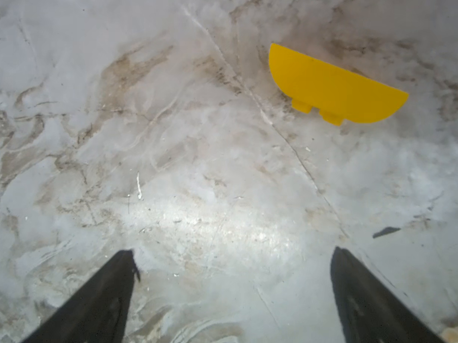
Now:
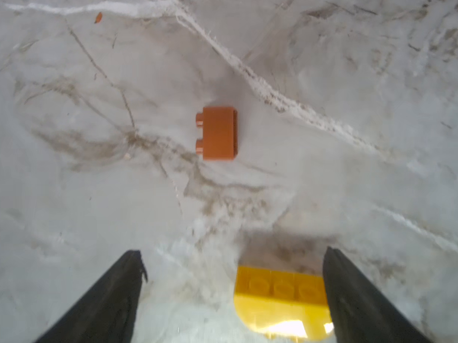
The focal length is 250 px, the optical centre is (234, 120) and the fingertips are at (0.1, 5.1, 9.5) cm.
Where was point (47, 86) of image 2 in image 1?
out of view
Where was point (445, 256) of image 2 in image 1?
out of view
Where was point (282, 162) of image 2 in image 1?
out of view
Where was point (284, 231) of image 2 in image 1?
[346, 20]
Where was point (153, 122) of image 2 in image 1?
out of view
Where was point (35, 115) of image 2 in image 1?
out of view
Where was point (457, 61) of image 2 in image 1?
out of view
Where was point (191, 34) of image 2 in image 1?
out of view
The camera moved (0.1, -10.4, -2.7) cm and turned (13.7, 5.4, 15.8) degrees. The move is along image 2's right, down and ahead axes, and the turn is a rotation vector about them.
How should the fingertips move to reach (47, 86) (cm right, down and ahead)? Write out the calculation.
In image 1: out of view, so can't triangulate
Depth: about 20.2 cm
Right of the camera: about -15.1 cm
Down from the camera: about -2.5 cm
Offset = (right, down, depth) - fingertips = (-15.1, -2.5, 20.2) - (0.1, 5.1, 9.5) = (-15.2, -7.6, 10.7) cm
Would closing now pinch that exact spot? no
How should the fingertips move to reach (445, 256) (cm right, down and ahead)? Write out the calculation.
In image 1: out of view, so can't triangulate
Depth: about 16.8 cm
Right of the camera: about 14.3 cm
Down from the camera: about 8.5 cm
Offset = (right, down, depth) - fingertips = (14.3, 8.5, 16.8) - (0.1, 5.1, 9.5) = (14.2, 3.4, 7.3) cm
Would closing now pinch that exact spot? no
